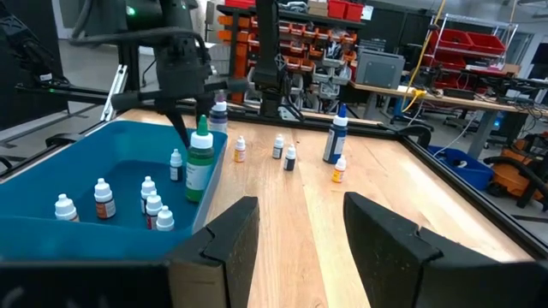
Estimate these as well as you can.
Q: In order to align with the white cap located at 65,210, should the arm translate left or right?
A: With respect to the fingers, the white cap located at 65,210 is located on the left.
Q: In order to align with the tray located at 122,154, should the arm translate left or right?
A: With respect to the fingers, the tray located at 122,154 is located on the left.
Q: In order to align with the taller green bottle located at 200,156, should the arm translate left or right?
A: With respect to the fingers, the taller green bottle located at 200,156 is located on the left.
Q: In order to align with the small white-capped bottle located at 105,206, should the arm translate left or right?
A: With respect to the fingers, the small white-capped bottle located at 105,206 is located on the left.
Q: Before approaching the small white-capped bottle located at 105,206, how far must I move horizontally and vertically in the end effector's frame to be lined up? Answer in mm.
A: The sideways and vertical offset from the gripper's axis to the small white-capped bottle located at 105,206 is 205 millimeters left and 109 millimeters down.
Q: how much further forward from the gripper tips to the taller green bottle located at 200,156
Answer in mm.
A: The approach depth from the fingertips to the taller green bottle located at 200,156 is about 229 millimeters.
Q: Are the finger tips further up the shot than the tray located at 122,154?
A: No.
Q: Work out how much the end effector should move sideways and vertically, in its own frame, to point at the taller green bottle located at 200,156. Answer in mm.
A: In the gripper's own frame, pointing the fingers straight at the taller green bottle located at 200,156 calls for a shift of 105 millimeters left and 68 millimeters down.
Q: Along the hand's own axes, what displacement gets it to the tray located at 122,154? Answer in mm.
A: The fingertips will meet the tray located at 122,154 after a gripper-frame move of 259 millimeters left, 99 millimeters down and 322 millimeters forward.
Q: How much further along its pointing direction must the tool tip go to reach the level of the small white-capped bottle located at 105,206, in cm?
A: To be level with the small white-capped bottle located at 105,206, the gripper must still advance 17.8 centimeters.
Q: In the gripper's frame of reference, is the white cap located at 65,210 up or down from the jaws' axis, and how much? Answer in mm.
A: The up/down move of the end effector in its own frame that lines it up with the white cap located at 65,210 is 88 millimeters down.
